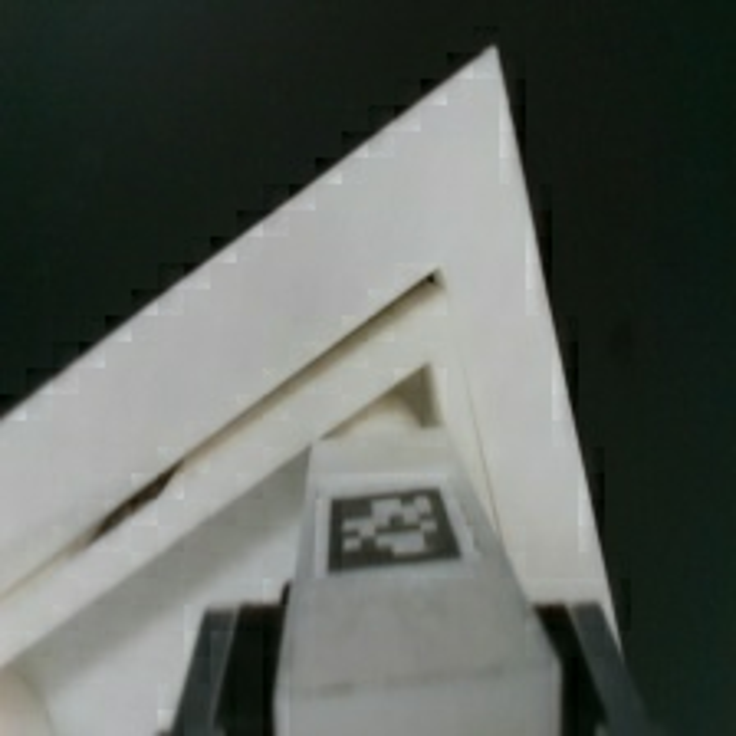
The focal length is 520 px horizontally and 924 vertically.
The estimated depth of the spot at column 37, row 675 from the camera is 0.149 m.
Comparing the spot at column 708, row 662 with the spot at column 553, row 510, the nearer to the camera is the spot at column 553, row 510.
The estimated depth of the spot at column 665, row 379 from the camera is 0.143 m.
